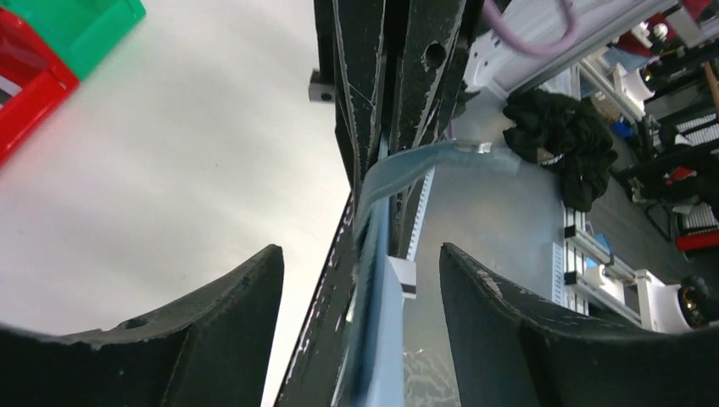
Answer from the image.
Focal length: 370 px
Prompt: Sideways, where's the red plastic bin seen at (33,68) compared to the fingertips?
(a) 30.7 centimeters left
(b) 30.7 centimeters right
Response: a

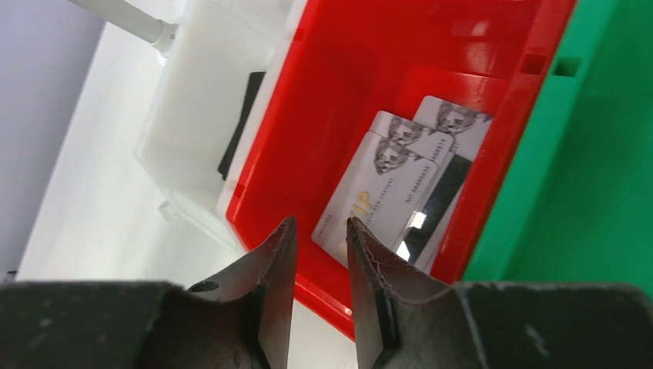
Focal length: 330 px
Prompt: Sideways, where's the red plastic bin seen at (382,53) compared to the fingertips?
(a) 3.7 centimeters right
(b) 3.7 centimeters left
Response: a

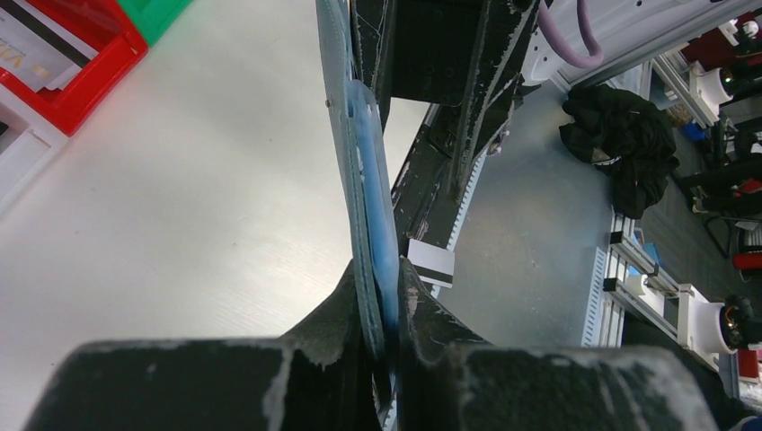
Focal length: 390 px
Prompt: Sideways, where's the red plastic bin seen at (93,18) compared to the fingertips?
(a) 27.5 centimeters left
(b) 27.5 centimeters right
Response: a

